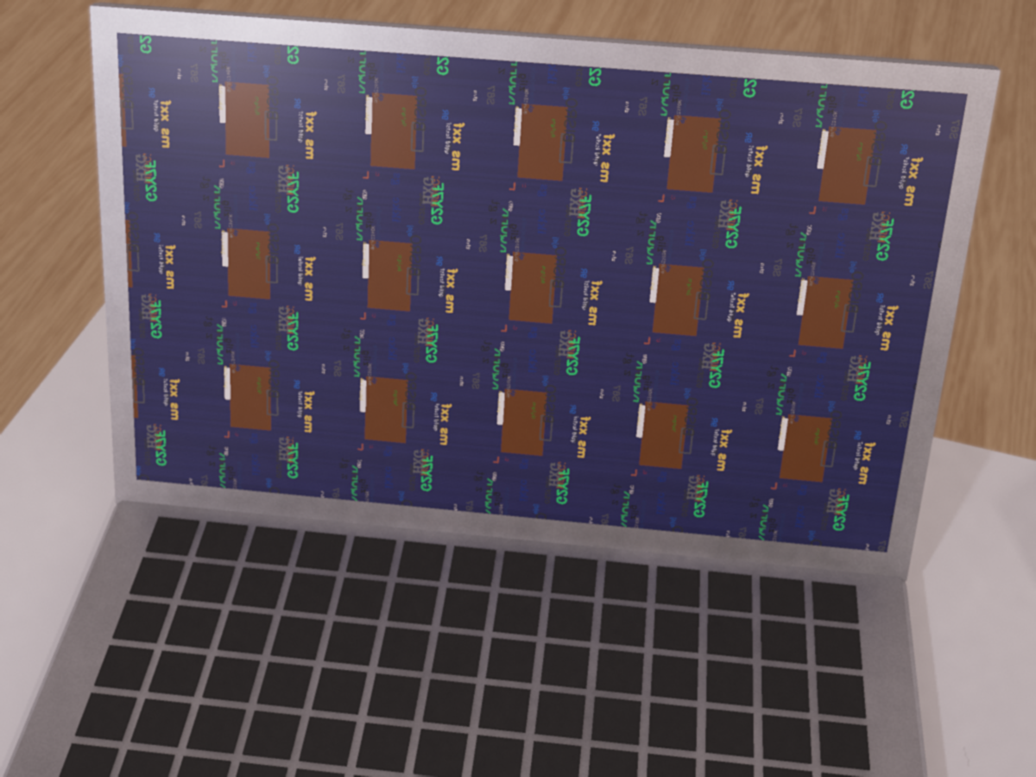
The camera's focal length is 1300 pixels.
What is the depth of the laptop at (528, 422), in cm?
47.6
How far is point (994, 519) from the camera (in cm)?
51.3
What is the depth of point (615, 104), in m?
0.431
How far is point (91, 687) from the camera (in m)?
0.445
